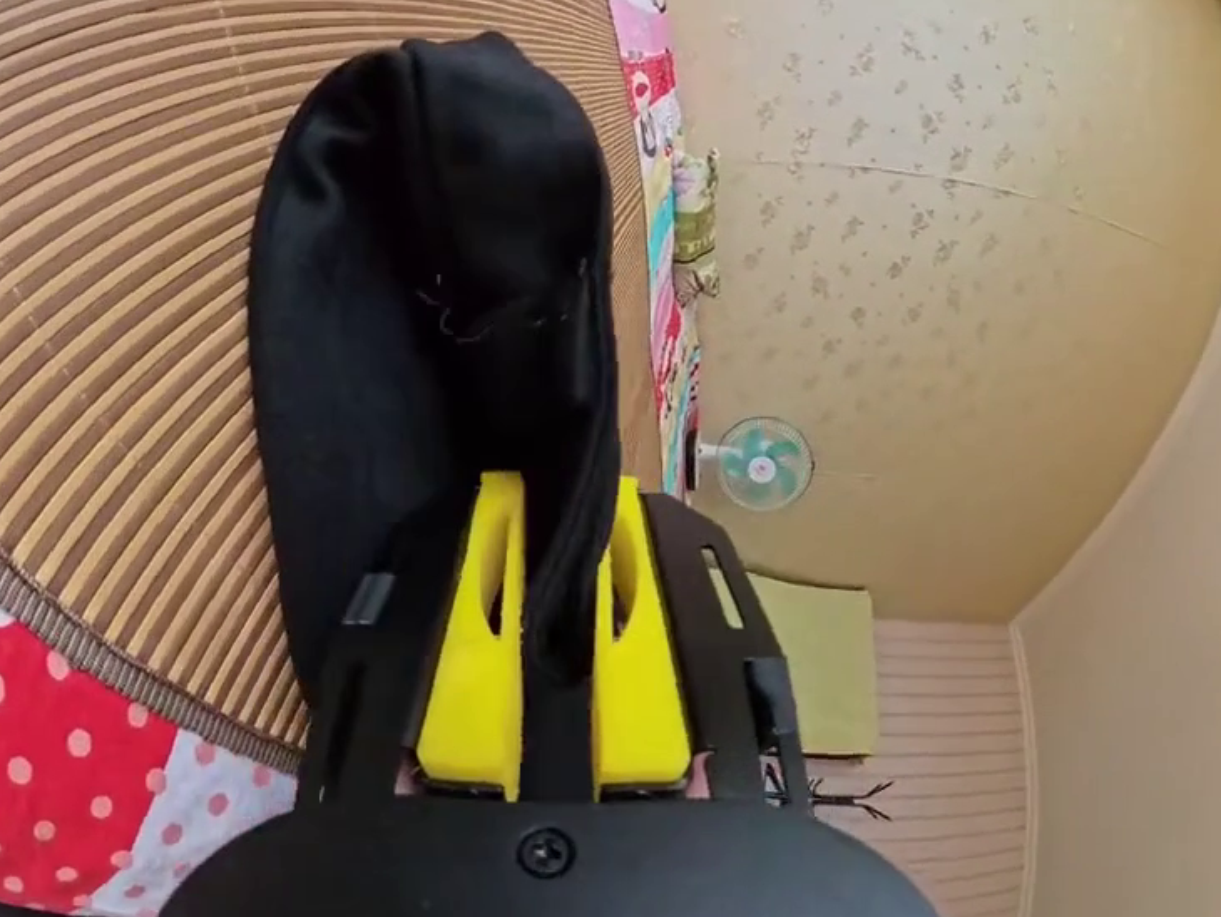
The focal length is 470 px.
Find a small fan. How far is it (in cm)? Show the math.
Pixel: (761, 466)
Edges: (764, 417), (764, 511)
Apparent span = 511 − 417 = 94 px
Physical span ≈ 39.8 cm
Distance from the camera = focal length × physical span ÷ apparent span = 470 × 39.8 ÷ 94 = 199.0 cm
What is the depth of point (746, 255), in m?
1.577
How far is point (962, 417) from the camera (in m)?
1.735
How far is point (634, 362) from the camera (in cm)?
90.2
